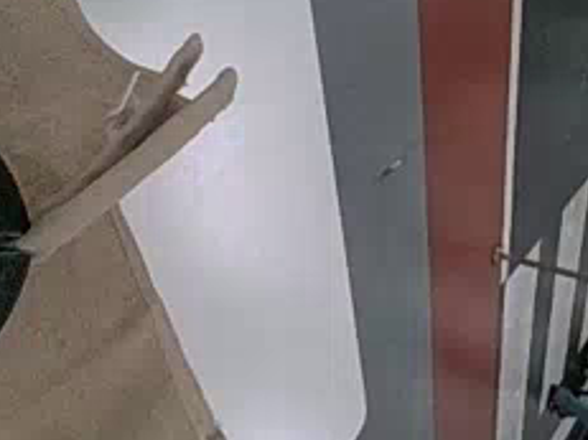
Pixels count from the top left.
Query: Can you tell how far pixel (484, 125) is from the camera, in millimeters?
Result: 2911 millimeters
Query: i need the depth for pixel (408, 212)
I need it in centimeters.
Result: 249.5 centimeters
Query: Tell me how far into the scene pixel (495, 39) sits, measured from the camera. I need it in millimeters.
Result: 2759 millimeters
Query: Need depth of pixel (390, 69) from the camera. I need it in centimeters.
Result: 212.7 centimeters
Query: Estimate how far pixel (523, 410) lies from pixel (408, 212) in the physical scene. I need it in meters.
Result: 3.328 meters
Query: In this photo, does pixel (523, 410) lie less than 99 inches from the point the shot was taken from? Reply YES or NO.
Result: NO
